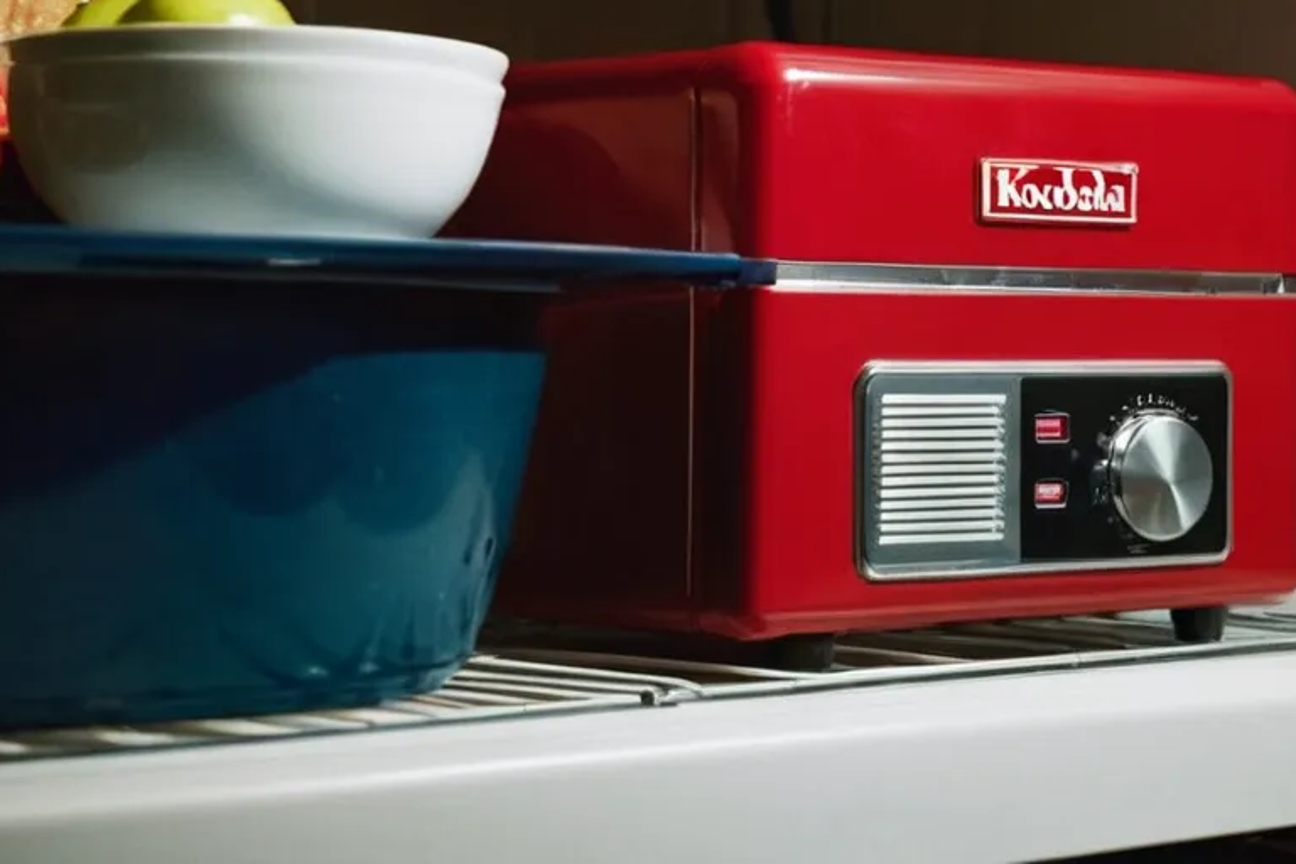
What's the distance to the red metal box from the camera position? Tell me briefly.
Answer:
1.71 m from the camera.
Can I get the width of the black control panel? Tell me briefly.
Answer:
Just about 0.10 m.
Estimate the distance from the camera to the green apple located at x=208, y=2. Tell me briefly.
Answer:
I'd say 1.59 m.
